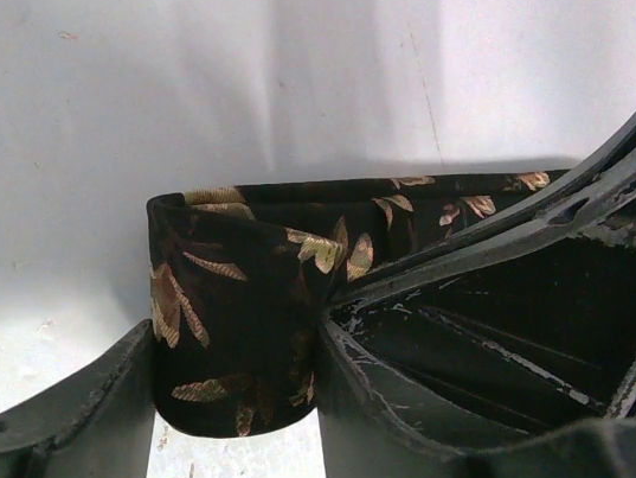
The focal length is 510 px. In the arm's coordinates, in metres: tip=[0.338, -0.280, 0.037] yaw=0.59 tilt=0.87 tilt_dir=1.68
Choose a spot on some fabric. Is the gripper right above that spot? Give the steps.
Fabric: pixel (261, 248)
Going straight down, the gripper lands at: (236, 328)
Gap right in the image ≈ -0.005 m, after correcting for the viewing angle (in raw pixels, the point is right of the landing spot)
Gap up in the image ≈ 0.026 m
Image right, in the arm's axes = (cos(yaw), sin(yaw)) = (cos(0.59), sin(0.59)) = (0.831, 0.556)
Image up, in the arm's axes = (-sin(yaw), cos(yaw)) = (-0.556, 0.831)
Move = gap right · image right + gap up · image up = -0.005 · (0.831, 0.556) + 0.026 · (-0.556, 0.831) = (-0.019, 0.019) m
Target = tip + move = (0.338, -0.280) + (-0.019, 0.019) = (0.319, -0.261) m
Distance to move = √((-0.019)² + 0.019²) = 0.027 m
Lined up (within 0.02 m)? 0.027 ≥ 0.02, so no
